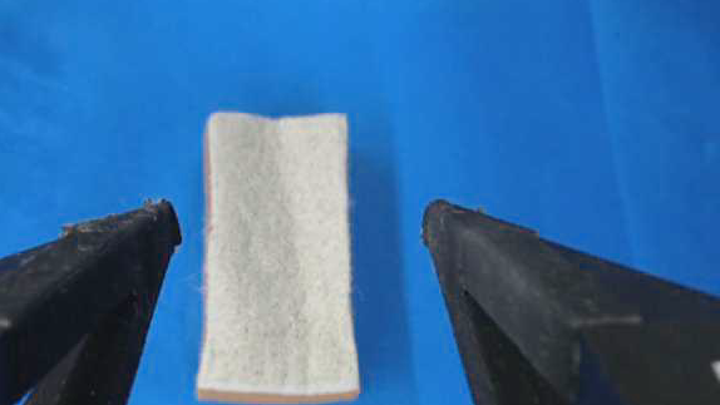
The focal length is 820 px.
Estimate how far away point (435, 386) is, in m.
0.313
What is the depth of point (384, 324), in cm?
32.1
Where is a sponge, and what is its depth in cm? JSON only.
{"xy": [277, 345], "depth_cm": 28.7}
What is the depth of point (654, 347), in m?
0.080
